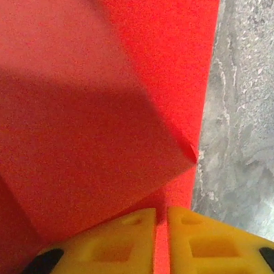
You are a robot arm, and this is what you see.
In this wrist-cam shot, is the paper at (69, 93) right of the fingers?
nope
